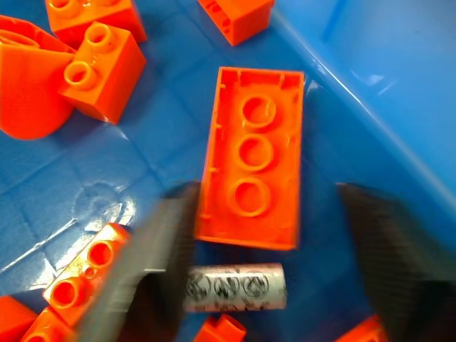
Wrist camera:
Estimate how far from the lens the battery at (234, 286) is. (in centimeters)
8.9 cm.
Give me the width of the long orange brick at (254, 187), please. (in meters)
That'd be about 0.032 m.
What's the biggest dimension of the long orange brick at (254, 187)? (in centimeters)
Maybe 6.4 cm.
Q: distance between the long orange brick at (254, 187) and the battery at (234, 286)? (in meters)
0.032 m
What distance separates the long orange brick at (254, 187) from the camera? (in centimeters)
Looks like 9.5 cm.
